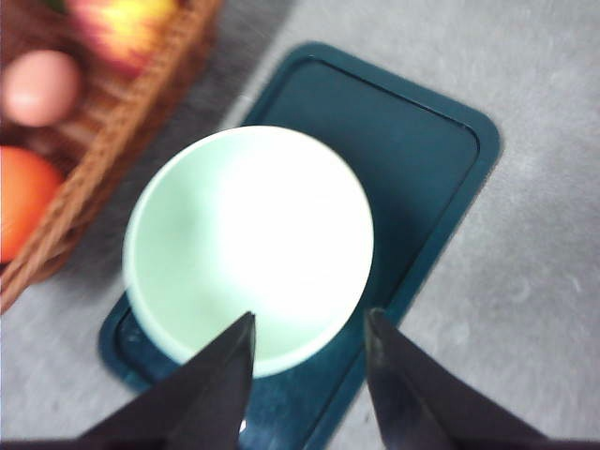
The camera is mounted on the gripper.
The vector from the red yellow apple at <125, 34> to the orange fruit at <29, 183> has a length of 10.9 centimetres.
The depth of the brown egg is 29.4 centimetres.
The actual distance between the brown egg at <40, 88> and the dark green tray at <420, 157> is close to 26.4 centimetres.
